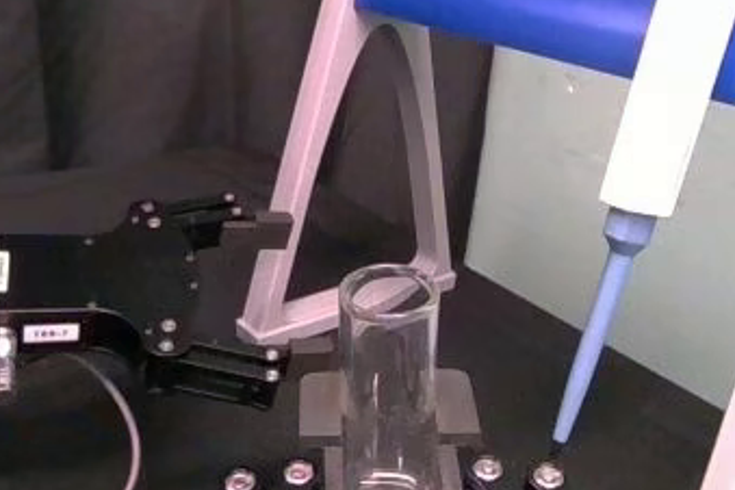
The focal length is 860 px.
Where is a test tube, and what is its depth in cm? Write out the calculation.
Location: (391, 441)
Opposite edges: (344, 418), (435, 418)
Apparent span = 435 - 344 = 91 px
True span ≈ 1.5 cm
Distance from the camera = focal length · true span / apparent span = 860 · 1.5 / 91 = 14.2 cm
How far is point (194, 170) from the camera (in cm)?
82.8
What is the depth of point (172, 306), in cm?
34.6
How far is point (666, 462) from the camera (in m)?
0.44
